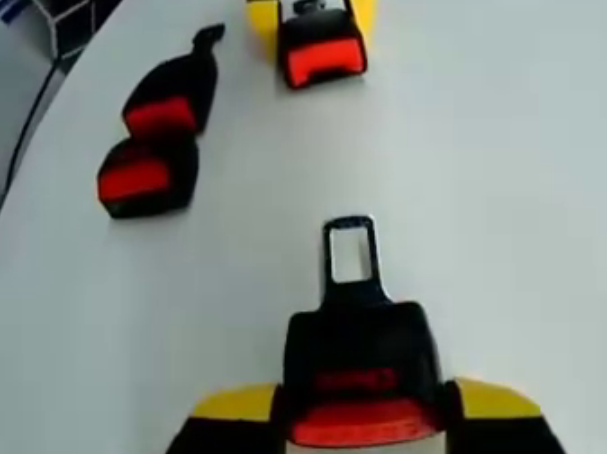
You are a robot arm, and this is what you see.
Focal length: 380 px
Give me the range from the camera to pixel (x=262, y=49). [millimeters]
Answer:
269mm
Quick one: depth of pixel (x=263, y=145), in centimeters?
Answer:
21cm
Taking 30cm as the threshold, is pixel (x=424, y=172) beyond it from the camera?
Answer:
nope
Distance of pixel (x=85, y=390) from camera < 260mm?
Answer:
yep
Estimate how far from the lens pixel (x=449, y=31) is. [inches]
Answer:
10in
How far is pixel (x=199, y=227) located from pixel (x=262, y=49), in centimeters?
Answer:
16cm
